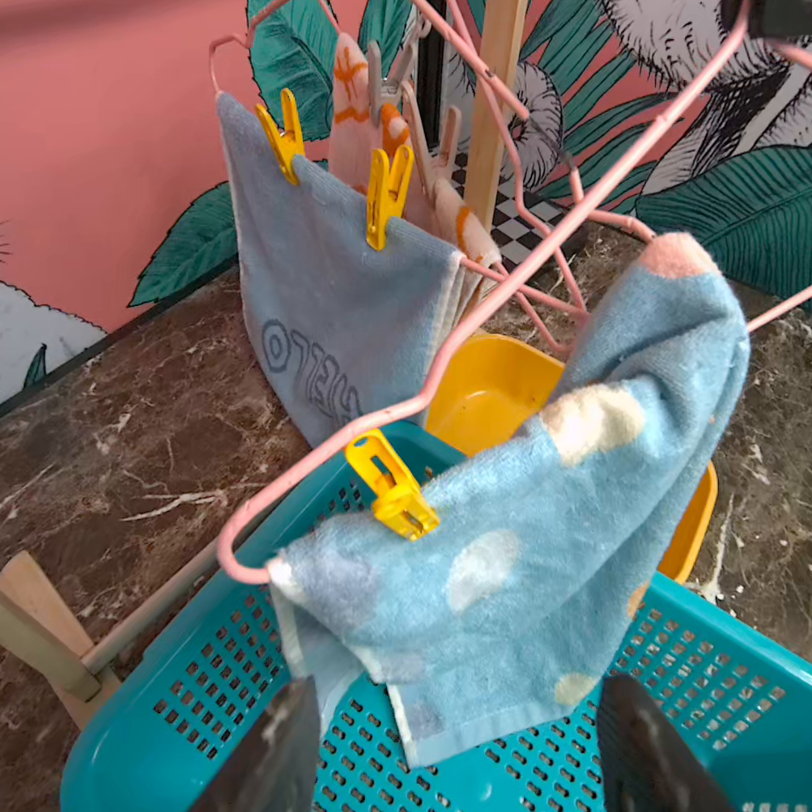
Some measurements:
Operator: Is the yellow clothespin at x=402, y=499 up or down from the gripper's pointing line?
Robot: down
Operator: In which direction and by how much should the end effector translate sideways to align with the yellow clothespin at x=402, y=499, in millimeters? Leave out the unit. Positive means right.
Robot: -18
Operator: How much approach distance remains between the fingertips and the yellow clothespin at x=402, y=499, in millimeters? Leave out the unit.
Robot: 98
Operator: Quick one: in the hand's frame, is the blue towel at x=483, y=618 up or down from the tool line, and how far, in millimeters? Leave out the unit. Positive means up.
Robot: -120
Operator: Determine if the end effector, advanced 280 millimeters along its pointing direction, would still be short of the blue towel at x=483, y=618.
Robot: No
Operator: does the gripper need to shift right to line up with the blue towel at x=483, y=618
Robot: Yes
